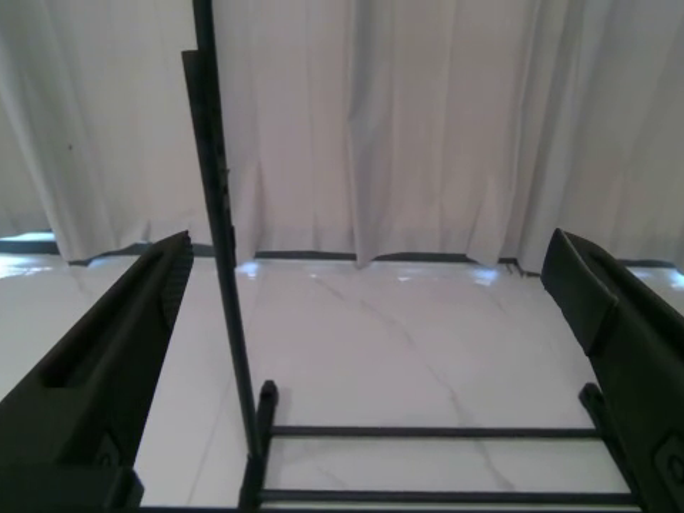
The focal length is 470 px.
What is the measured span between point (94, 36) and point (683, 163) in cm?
169.9

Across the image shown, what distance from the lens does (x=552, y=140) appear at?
129.1cm

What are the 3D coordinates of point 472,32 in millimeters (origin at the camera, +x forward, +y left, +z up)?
(1226, -344, 592)

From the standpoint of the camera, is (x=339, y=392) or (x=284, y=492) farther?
(x=339, y=392)

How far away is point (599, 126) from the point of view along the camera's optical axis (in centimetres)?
131.9

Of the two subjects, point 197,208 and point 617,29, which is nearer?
point 617,29

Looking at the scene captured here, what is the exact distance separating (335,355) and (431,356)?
239mm

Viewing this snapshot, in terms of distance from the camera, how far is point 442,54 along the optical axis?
4.146 ft

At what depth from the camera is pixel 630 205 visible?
4.743ft

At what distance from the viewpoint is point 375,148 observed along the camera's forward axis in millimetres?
1404

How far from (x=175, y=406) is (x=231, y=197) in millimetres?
681

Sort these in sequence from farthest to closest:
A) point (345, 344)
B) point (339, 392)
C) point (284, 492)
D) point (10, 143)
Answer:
point (10, 143), point (345, 344), point (339, 392), point (284, 492)

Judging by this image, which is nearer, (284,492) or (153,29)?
(284,492)

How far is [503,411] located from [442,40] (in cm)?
94.9

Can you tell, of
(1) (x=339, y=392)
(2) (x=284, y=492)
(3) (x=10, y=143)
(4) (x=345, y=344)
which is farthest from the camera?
(3) (x=10, y=143)

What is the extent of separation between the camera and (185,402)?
101.7 cm

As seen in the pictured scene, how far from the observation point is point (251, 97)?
4.376 feet

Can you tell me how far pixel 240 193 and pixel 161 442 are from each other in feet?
2.561

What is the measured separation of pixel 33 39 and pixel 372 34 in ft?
2.979

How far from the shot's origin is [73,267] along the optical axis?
58.49 inches

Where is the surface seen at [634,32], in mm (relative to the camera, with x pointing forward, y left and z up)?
(1192, -748, 574)

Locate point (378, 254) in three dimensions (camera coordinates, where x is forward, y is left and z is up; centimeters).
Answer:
(154.7, -12.1, 0.6)

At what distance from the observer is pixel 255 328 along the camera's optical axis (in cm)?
124.6
